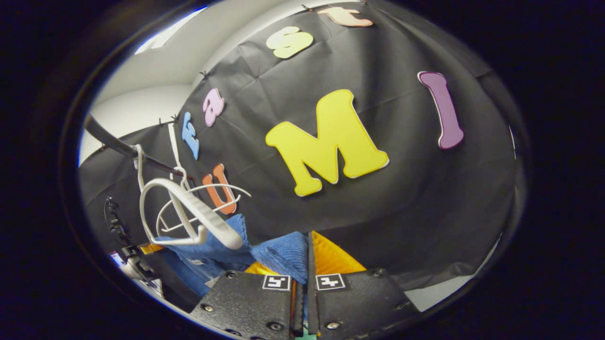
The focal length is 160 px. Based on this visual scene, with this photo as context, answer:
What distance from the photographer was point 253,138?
1.864 ft

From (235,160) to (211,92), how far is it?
1.664 ft

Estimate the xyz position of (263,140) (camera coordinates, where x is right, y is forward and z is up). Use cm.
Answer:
(-15.2, 54.9, 14.4)

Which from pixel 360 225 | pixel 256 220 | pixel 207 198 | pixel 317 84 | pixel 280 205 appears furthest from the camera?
pixel 207 198

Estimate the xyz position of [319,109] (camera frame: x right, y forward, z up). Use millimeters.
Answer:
(50, 430, 226)

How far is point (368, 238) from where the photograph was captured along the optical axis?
0.470 meters

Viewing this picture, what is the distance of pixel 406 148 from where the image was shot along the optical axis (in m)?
0.356

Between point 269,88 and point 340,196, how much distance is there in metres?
0.525

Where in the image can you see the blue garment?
[283, 255]

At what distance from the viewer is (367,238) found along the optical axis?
47.1 cm

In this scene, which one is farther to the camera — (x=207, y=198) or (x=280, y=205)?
(x=207, y=198)

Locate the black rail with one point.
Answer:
(118, 146)

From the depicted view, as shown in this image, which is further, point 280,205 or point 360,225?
point 280,205

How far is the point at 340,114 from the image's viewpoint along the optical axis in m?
0.410

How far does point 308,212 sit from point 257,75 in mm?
682

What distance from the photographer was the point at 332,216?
50.5 cm

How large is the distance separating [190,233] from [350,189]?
17.07 inches

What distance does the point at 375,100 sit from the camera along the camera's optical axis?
0.356 metres

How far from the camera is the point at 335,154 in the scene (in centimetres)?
44.8

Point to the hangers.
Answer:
(189, 212)
